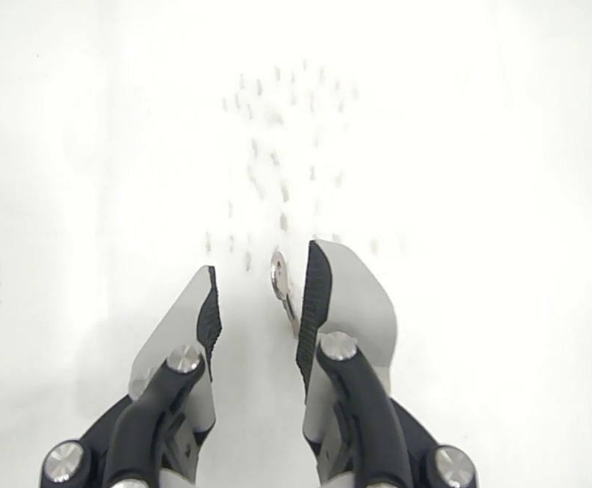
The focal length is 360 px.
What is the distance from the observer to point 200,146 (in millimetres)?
155

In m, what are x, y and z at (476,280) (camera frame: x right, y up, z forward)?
(0.077, -0.016, 0.160)

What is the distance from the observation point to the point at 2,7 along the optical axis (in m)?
0.161

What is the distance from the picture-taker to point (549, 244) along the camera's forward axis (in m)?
0.170

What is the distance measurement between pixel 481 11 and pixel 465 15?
0.011 metres

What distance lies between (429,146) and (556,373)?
113 mm

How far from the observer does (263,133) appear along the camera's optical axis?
0.160 m

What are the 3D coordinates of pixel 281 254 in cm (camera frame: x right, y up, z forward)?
(-0.5, -0.4, 14.8)

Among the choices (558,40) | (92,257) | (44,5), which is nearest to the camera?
(92,257)

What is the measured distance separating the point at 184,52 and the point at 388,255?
0.134m

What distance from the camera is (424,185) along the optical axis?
16.6 cm

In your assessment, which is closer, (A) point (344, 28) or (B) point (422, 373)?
(B) point (422, 373)

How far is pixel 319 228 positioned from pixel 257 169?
0.037m

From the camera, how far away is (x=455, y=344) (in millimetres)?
151

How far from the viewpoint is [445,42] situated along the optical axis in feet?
0.618

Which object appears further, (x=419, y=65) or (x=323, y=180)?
(x=419, y=65)

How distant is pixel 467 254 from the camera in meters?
0.162
